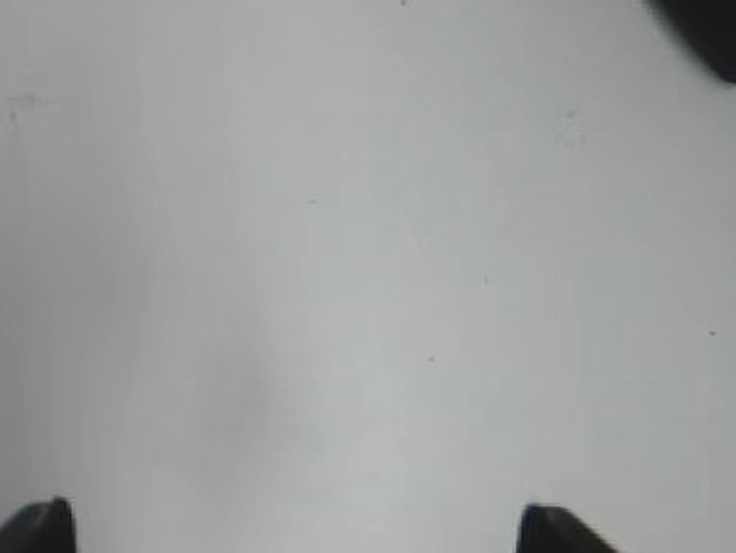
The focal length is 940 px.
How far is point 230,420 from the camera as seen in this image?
0.303m

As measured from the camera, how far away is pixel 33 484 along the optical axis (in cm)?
29.7

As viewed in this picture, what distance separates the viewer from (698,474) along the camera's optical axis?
31.6 cm

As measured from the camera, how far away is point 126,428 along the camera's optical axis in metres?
0.300

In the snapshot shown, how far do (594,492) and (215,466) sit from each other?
12.3 cm

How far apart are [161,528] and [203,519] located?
0.56 inches

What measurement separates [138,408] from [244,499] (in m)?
0.045

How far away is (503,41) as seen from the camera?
0.315m

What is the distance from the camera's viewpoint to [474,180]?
1.025 ft

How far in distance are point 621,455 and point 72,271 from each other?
0.614ft

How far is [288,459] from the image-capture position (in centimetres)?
30.4

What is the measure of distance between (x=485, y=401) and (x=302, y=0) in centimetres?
14.2

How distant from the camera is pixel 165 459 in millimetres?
301

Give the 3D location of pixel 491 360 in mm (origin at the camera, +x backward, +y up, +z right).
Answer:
(-311, -27, 40)

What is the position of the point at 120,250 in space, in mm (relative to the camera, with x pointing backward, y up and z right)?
(-301, 9, -80)

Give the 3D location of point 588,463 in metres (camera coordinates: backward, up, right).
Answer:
(-0.313, -0.061, 0.071)

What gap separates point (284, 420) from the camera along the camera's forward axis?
30.5 cm
